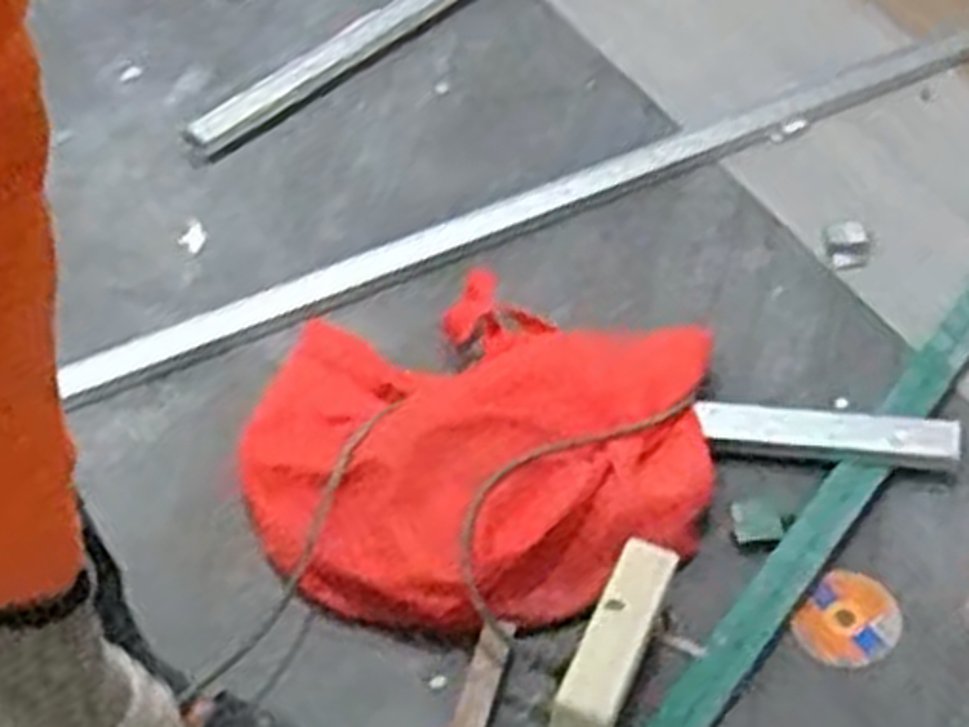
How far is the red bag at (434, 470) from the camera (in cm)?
117.0
